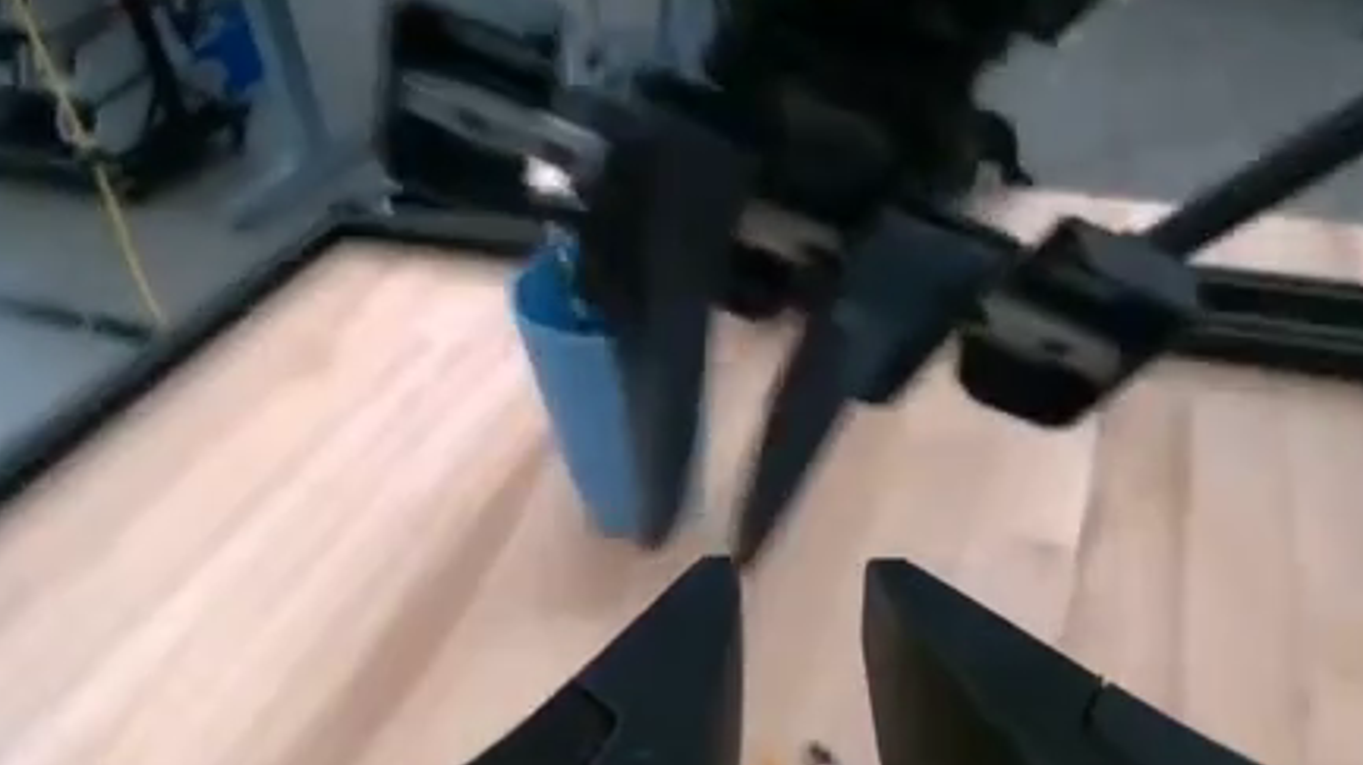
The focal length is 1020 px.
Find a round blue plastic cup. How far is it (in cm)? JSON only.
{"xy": [568, 347], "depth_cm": 40.3}
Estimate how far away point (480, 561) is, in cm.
47.8
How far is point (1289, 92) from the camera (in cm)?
283.1
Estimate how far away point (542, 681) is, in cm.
42.2
